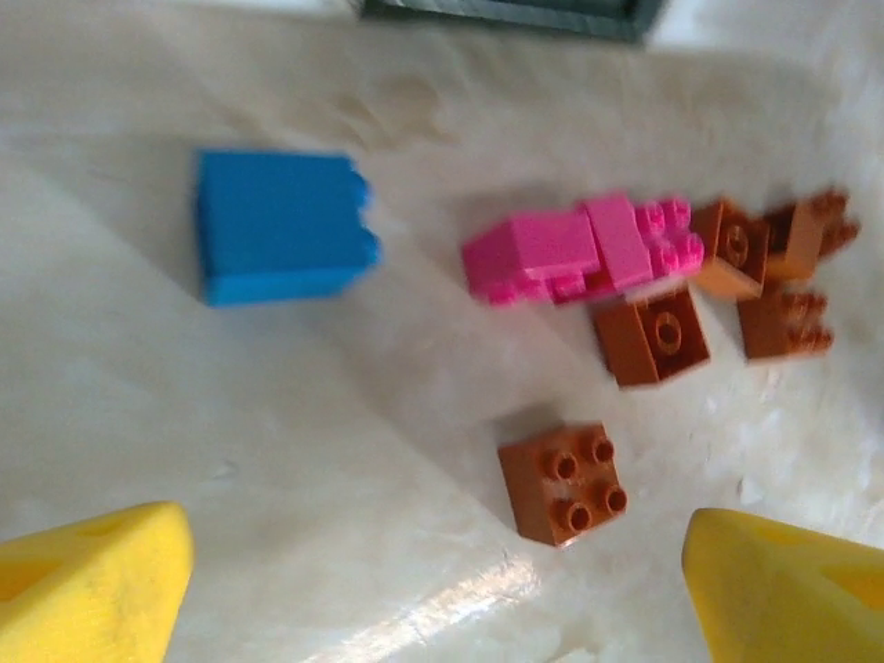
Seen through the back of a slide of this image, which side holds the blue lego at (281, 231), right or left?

Right.

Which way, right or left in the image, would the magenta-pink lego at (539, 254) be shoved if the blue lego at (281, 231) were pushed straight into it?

Right.

